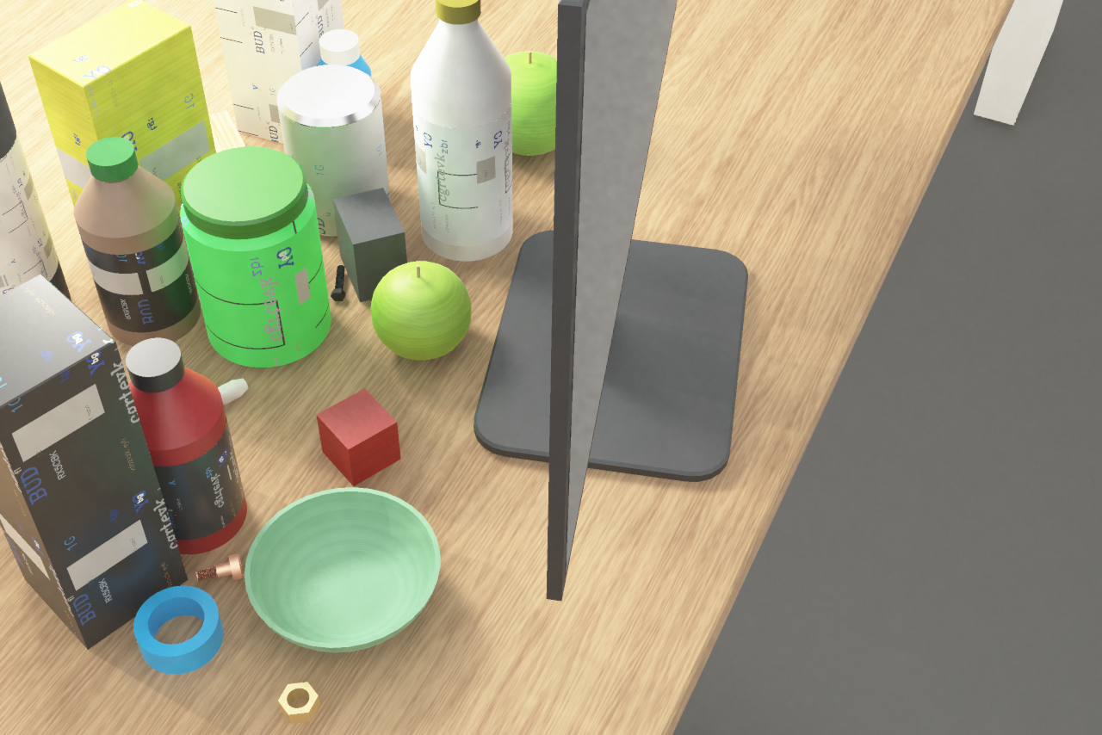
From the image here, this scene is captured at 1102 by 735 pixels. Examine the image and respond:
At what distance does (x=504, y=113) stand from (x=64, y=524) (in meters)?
0.412

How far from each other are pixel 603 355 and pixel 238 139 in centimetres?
44.9

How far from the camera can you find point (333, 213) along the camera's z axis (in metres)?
1.039

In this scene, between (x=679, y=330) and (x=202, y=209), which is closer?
(x=202, y=209)

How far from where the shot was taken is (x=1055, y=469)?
2.104 meters

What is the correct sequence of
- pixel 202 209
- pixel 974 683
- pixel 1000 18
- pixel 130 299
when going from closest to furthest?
pixel 202 209
pixel 130 299
pixel 1000 18
pixel 974 683

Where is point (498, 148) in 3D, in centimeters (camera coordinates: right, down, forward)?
(-3.7, -15.4, 98.3)

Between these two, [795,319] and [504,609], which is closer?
[504,609]

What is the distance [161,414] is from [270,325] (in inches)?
6.41

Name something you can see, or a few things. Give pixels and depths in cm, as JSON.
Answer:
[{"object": "monitor", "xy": [660, 303], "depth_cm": 100.3}, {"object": "can", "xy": [334, 134], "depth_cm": 98.8}]

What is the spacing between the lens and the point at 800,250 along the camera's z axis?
105.8 cm

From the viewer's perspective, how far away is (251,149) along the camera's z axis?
921 mm

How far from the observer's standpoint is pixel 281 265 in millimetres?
901

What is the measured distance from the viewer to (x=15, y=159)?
2.946 ft

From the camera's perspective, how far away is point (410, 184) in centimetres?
110.6

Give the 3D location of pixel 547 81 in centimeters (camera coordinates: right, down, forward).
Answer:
(-0.3, -22.1, 108.1)

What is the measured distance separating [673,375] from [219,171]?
12.98 inches

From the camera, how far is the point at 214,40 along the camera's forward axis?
4.068ft
